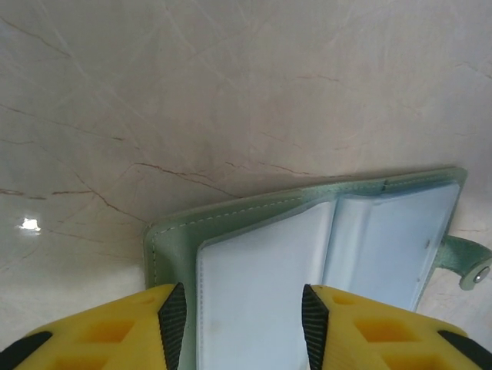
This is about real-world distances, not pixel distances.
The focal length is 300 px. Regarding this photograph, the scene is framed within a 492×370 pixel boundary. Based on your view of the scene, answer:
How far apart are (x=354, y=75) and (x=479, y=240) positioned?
16.0 cm

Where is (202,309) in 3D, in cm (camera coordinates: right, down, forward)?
(-1.4, 4.4, 10.8)

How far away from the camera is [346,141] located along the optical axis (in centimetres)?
11.7

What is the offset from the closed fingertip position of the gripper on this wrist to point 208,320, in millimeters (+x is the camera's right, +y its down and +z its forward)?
(-13, 14, 18)

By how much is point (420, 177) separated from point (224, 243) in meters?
0.10

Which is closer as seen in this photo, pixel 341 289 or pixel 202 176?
pixel 202 176

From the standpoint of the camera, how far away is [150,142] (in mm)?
88

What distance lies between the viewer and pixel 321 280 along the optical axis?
0.13m

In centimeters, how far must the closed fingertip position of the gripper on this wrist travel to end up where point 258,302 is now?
2.9

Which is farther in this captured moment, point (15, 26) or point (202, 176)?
point (202, 176)

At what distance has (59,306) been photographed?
97 millimetres

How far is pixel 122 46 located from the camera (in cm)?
7.6

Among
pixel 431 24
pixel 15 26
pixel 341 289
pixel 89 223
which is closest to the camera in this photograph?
pixel 15 26

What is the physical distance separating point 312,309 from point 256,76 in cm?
7.0

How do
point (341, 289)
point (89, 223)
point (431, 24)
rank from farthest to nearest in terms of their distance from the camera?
1. point (341, 289)
2. point (431, 24)
3. point (89, 223)

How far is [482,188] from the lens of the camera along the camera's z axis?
170 millimetres

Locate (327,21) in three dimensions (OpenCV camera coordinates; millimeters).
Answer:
(27, -52, 95)

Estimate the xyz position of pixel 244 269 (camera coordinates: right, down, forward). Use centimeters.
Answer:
(0.1, 3.0, 11.0)

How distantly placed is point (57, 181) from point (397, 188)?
133 millimetres

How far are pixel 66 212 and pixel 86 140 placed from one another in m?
0.02

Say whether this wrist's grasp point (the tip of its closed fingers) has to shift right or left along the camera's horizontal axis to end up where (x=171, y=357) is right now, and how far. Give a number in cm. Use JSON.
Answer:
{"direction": "left", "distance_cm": 1.9}

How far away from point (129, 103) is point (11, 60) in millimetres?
27

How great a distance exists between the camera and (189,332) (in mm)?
112

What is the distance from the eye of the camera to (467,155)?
0.15 meters

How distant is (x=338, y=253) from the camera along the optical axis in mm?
131

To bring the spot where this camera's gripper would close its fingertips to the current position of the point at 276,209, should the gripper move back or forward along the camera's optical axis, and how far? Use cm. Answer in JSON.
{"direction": "forward", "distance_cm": 2.0}

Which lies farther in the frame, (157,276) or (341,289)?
(341,289)
